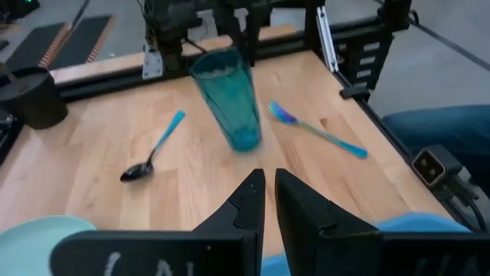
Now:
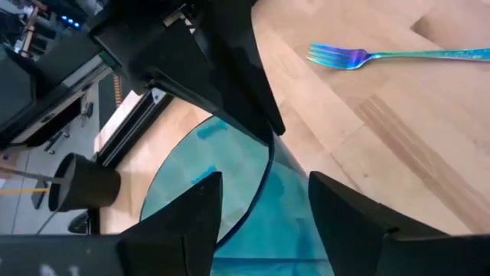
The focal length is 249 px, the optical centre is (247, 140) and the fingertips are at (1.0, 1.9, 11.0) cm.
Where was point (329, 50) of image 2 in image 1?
[279, 108]
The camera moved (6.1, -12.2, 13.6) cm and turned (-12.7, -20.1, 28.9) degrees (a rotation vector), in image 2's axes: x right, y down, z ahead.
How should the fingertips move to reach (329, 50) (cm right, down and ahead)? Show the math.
Same point in image 1: (279, 108)
Lens distortion: small
Corrected for the turn = (279, 108) rotated by (12.7, 20.1, -28.9) degrees = (338, 7)
Shift in y = 7 - 50 = -43 px
Pixels from centre = 7 - 140 = -133 px
Depth = (focal length · move down - pixels from centre · move ahead) / shift = (249 · (-12.2) - (-133) · 13.6) / (-43) = (-3037.8 - (-1808.8)) / (-43) = -1229 / (-43) = 28.6 cm
Right of the camera = (x - centre x) · depth / focal length = (329 - 247) · 28.6 / 249 = 9.4 cm
Down from the camera = (y - centre y) · depth / focal length = (50 - 140) · 28.6 / 249 = -10.3 cm
From the fingertips = (right, down, depth) - fingertips = (9.4, -10.3, 28.6) - (1.0, 1.9, 11.0) = (8.4, -12.2, 17.6) cm
Would the fingertips close on that exact spot? no
